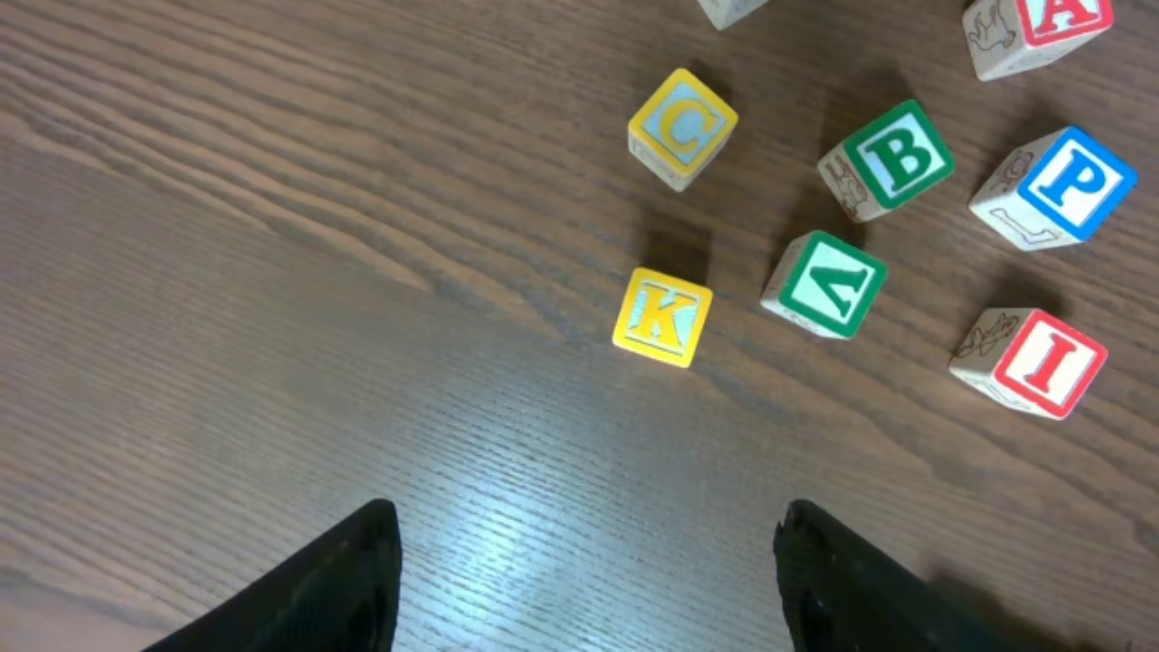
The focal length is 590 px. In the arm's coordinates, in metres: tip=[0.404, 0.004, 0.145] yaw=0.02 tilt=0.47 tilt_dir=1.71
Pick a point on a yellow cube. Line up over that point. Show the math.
Yellow cube: pixel (665, 301)
Spot straight below the gripper: (602, 409)
Gap right in the image ≈ 0.023 m
Gap up in the image ≈ 0.044 m
Image right, in the arm's axes = (cos(yaw), sin(yaw)) = (cos(0.02), sin(0.02)) = (1.000, 0.020)
Image up, in the arm's axes = (-sin(yaw), cos(yaw)) = (-0.020, 1.000)
Move = gap right × image right + gap up × image up = 0.023 × (1.000, 0.020) + 0.044 × (-0.020, 1.000) = (0.022, 0.044) m
Goal = tip + move = (0.404, 0.004) + (0.022, 0.044) = (0.426, 0.048) m
Length of the move = √(0.022² + 0.044²) = 0.049 m
Lined up already (within 0.02 m)? 0.049 ≥ 0.02, so no
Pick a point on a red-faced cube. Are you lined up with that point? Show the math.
Red-faced cube: pixel (1027, 361)
Spot straight below the gripper: (602, 409)
Gap right in the image ≈ 0.151 m
Gap up in the image ≈ 0.024 m
Image right, in the arm's axes = (cos(yaw), sin(yaw)) = (cos(0.02), sin(0.02)) = (1.000, 0.020)
Image up, in the arm's axes = (-sin(yaw), cos(yaw)) = (-0.020, 1.000)
Move = gap right × image right + gap up × image up = 0.151 × (1.000, 0.020) + 0.024 × (-0.020, 1.000) = (0.151, 0.027) m
Goal = tip + move = (0.404, 0.004) + (0.151, 0.027) = (0.555, 0.031) m
Length of the move = √(0.151² + 0.027²) = 0.153 m
Lined up (within 0.02 m)? 0.153 ≥ 0.02, so no
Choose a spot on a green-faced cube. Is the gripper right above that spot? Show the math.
Green-faced cube: pixel (891, 162)
Spot straight below the gripper: (602, 409)
Gap right in the image ≈ 0.103 m
Gap up in the image ≈ 0.094 m
Image right, in the arm's axes = (cos(yaw), sin(yaw)) = (cos(0.02), sin(0.02)) = (1.000, 0.020)
Image up, in the arm's axes = (-sin(yaw), cos(yaw)) = (-0.020, 1.000)
Move = gap right × image right + gap up × image up = 0.103 × (1.000, 0.020) + 0.094 × (-0.020, 1.000) = (0.101, 0.096) m
Goal = tip + move = (0.404, 0.004) + (0.101, 0.096) = (0.505, 0.100) m
Length of the move = √(0.101² + 0.096²) = 0.139 m
Lined up (within 0.02 m)? 0.139 ≥ 0.02, so no
